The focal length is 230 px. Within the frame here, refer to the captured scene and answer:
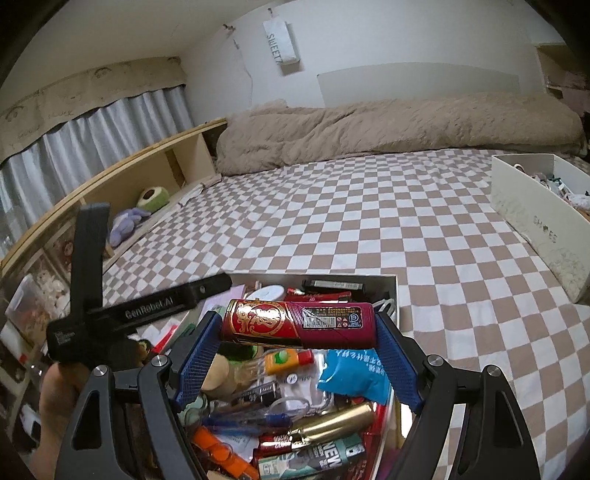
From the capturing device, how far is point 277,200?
67.3 cm

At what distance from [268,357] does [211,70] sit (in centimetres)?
158.5

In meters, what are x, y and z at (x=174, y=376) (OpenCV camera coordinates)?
(-0.042, 0.042, 0.062)

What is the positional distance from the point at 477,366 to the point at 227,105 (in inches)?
62.10

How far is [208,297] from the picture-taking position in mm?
177

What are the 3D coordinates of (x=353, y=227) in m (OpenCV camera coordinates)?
(0.113, -0.053, 0.444)

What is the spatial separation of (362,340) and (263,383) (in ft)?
0.447

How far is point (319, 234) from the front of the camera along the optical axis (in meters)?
0.461

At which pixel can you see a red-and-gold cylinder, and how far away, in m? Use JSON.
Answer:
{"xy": [298, 325], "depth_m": 0.104}

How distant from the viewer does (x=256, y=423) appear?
0.152 m

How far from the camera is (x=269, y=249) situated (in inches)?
18.55

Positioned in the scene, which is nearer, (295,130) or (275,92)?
(295,130)

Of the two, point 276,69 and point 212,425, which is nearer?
point 212,425

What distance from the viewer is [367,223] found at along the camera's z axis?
443 millimetres

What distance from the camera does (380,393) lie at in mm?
164

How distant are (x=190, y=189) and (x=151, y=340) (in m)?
0.878

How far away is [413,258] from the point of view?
32.3 cm

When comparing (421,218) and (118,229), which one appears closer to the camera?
(421,218)
